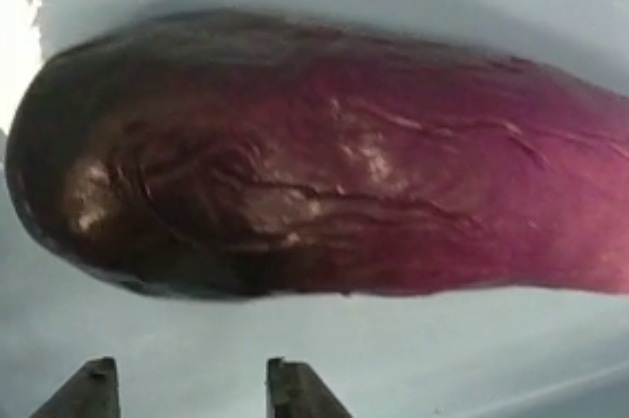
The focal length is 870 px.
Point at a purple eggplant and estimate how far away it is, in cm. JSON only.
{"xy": [214, 155], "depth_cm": 12.0}
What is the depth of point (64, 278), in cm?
17.7
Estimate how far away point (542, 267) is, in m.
0.14
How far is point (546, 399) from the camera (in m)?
0.20
